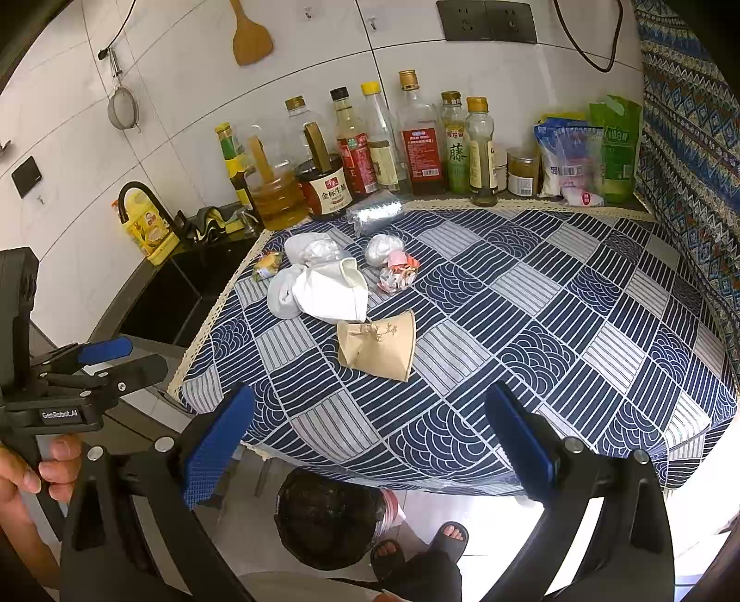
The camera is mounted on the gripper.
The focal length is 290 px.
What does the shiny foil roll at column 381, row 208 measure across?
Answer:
About 55 mm across.
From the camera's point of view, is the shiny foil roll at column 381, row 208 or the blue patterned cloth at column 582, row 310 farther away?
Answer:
Probably the shiny foil roll.
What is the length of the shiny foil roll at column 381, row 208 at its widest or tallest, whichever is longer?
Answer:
It comes to about 90 mm.
